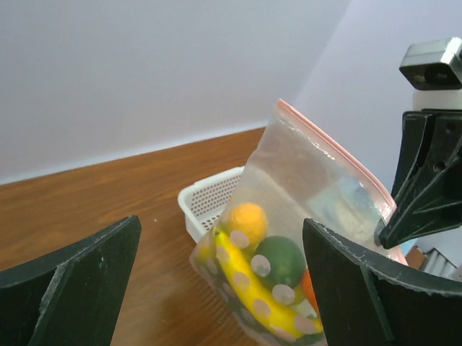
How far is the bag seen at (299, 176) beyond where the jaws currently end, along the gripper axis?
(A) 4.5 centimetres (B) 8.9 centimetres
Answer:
B
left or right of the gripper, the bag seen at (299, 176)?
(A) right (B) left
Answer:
A
